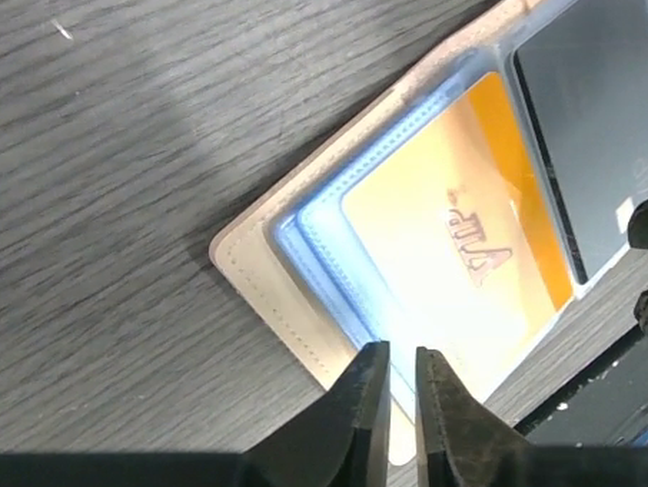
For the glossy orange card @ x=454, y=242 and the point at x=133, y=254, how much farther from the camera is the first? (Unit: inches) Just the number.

1.1

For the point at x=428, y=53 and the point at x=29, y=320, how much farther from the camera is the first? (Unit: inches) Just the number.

0.8

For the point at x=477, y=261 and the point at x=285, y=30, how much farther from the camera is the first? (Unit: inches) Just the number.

1.3

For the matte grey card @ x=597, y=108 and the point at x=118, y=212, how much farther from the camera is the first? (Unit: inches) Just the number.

1.7

